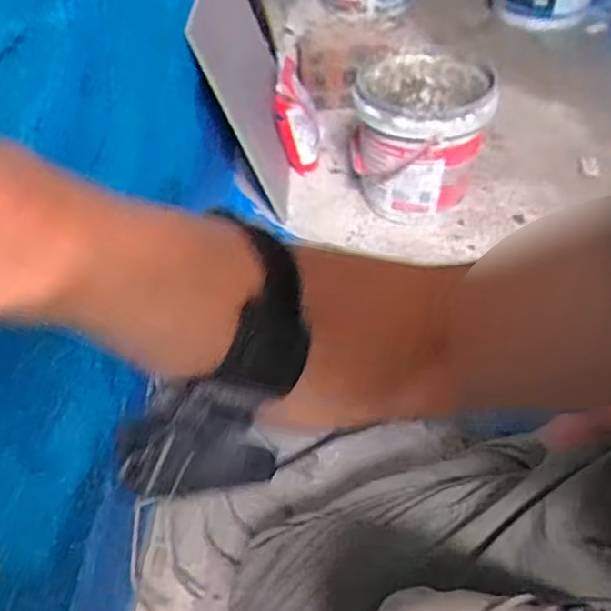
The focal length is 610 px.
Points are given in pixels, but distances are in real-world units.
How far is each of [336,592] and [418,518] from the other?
103 mm

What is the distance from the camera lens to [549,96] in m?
1.399

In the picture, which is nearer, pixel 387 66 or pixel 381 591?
pixel 381 591

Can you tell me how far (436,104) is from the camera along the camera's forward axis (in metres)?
1.174

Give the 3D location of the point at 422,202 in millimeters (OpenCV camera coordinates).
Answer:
(211, -187, 1102)

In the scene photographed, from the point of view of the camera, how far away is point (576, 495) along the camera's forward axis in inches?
19.83

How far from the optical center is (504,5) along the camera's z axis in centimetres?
145.4

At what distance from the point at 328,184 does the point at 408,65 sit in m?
0.272

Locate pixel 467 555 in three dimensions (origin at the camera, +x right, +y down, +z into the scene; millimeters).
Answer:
(140, 216, 527)

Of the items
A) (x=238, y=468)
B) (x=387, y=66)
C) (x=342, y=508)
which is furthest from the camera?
(x=387, y=66)

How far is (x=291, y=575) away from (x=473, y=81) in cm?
91.0

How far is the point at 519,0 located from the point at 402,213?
2.483ft

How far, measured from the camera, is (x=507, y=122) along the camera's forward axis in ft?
4.309

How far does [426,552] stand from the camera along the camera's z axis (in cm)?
54.4

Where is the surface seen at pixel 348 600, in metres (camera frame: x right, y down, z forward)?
(0.039, 0.263, 0.544)

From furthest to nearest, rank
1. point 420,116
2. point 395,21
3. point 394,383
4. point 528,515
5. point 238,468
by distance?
point 395,21 > point 420,116 > point 528,515 > point 394,383 > point 238,468

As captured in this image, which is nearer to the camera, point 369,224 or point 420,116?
point 420,116

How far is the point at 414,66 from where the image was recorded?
1120 millimetres

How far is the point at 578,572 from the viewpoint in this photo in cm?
47.4

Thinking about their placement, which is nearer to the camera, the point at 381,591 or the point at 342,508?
the point at 381,591

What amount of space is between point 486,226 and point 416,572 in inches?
28.97

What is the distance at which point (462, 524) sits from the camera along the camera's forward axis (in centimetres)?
55.4

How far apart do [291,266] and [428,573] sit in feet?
1.277
